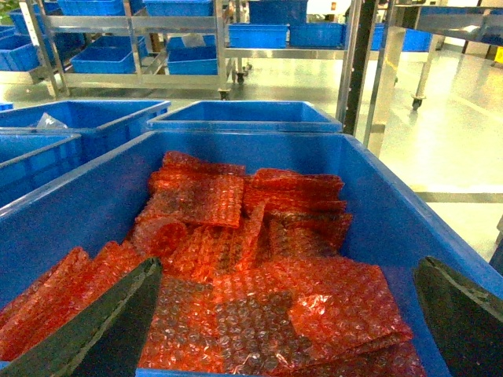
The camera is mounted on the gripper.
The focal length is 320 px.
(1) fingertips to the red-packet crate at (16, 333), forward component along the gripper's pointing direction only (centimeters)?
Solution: To be level with the red-packet crate at (16, 333), the gripper must still advance 6.0 cm.
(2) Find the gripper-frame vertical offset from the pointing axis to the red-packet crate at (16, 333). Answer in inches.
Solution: The up/down move of the end effector in its own frame that lines it up with the red-packet crate at (16, 333) is 4.7 in down.
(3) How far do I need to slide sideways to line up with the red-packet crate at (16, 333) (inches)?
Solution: Laterally, the red-packet crate at (16, 333) lies away from the gripper tips by 6.8 in left.
